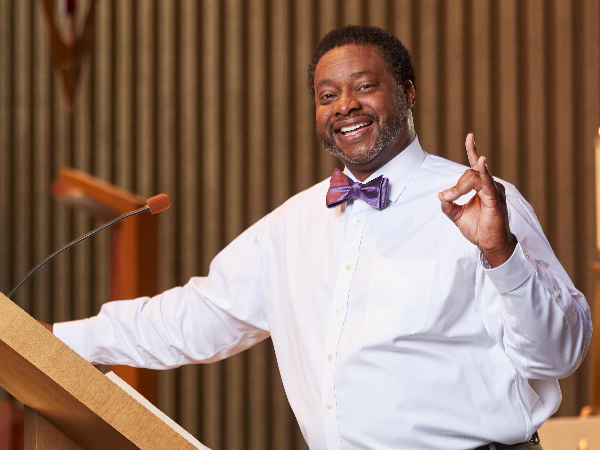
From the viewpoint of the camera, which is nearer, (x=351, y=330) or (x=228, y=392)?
(x=351, y=330)

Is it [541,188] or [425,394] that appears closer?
[425,394]

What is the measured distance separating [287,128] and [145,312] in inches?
281

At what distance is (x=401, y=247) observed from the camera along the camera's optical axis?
3694 millimetres

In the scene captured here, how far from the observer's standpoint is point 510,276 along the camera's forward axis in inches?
119

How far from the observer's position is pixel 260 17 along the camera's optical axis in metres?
11.3

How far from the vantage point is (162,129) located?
1152 cm

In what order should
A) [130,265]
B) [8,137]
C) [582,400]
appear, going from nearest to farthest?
1. [130,265]
2. [582,400]
3. [8,137]

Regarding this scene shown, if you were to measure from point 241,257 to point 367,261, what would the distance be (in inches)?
22.6

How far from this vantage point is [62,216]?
1187cm

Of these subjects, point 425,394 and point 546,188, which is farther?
point 546,188

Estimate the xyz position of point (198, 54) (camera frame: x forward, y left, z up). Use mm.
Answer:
(11548, 634, 1072)

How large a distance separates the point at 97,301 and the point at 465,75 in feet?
9.11

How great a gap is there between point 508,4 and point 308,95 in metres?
1.38

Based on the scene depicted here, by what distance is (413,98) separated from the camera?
4285mm

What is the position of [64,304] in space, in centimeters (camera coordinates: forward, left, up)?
(1165, 149, -50)

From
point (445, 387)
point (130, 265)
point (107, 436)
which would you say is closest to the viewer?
point (107, 436)

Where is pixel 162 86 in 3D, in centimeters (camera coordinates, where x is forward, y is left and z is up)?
(1152, 86, 87)

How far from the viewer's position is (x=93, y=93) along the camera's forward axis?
1177 centimetres

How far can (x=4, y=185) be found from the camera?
12004mm

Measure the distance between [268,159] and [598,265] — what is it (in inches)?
195

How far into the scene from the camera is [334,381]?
356 cm

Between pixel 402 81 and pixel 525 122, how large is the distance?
651 centimetres
